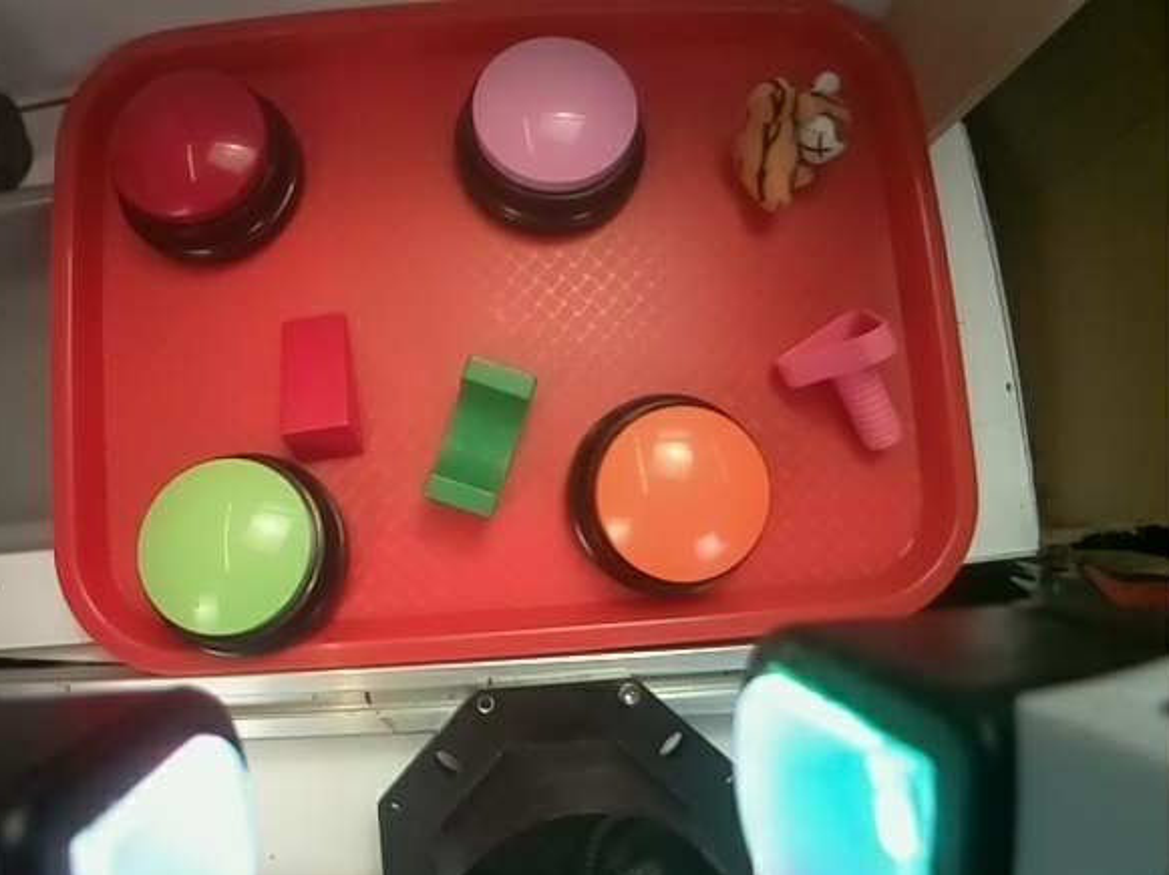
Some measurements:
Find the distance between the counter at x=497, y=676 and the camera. 29.6 centimetres
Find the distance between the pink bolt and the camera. 27.9 centimetres
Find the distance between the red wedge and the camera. 28.9 centimetres
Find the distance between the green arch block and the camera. 28.8 centimetres
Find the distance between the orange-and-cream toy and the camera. 29.3 centimetres
